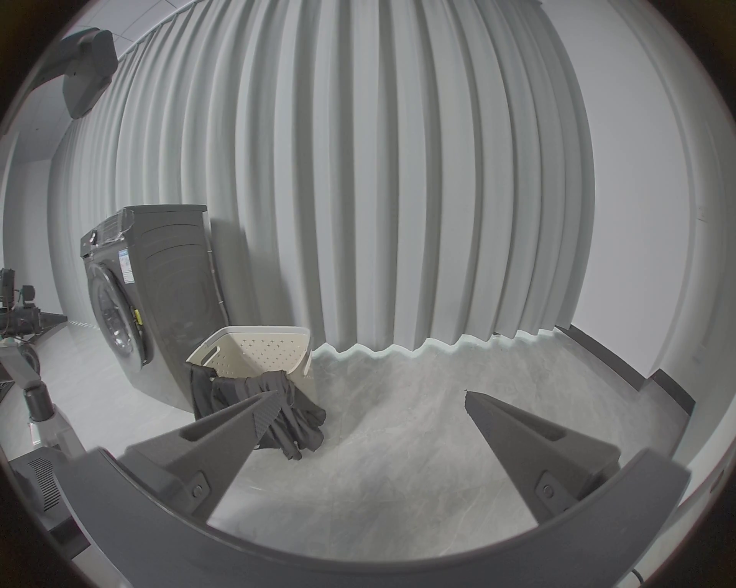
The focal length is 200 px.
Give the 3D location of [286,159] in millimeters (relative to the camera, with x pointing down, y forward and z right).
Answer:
(-615, 769, -375)

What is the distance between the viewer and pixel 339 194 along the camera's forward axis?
2.730ft

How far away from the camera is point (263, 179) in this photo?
82.1 centimetres

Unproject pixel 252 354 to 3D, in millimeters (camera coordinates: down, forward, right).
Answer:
(240, 706, -458)

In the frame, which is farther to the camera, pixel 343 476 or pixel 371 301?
pixel 371 301

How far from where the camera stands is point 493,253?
0.947m

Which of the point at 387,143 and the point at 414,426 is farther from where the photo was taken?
the point at 387,143

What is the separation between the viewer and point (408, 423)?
666 mm

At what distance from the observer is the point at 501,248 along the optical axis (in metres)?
0.915

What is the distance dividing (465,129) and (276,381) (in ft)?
4.064

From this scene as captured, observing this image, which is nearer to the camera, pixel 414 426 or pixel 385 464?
pixel 385 464

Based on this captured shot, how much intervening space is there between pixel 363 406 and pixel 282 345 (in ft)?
1.338

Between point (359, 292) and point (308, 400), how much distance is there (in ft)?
2.114

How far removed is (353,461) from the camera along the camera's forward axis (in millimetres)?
530

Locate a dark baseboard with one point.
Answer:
(614, 360)

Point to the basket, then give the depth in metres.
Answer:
(252, 348), 0.697 metres

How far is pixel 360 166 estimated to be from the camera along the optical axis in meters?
0.823

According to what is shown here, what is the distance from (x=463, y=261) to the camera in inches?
36.84

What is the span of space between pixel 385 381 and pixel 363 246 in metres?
0.653
